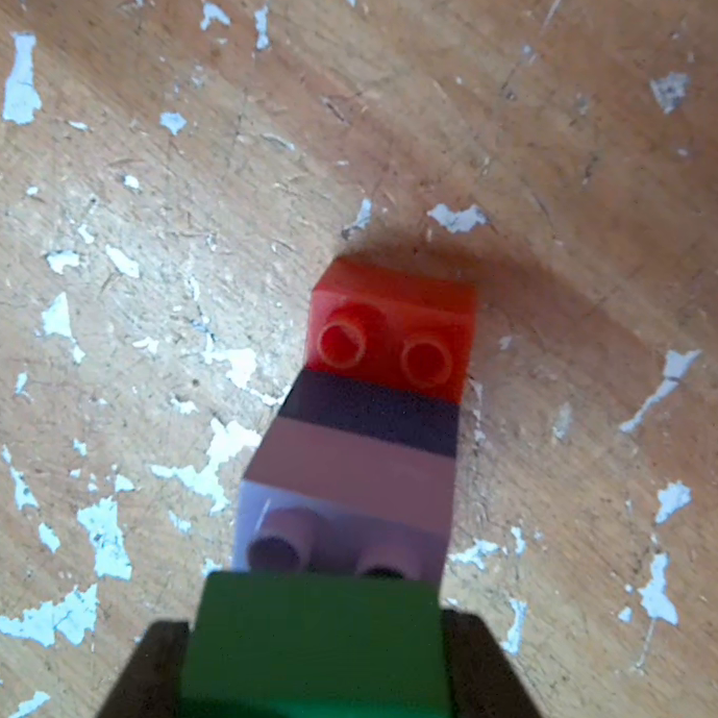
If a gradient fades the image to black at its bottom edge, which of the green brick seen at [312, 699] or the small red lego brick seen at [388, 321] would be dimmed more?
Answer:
The green brick.
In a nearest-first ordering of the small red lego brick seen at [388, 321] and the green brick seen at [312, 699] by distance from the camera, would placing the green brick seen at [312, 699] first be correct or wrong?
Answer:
Correct.
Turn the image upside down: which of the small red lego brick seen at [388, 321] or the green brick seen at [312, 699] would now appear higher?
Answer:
The green brick.
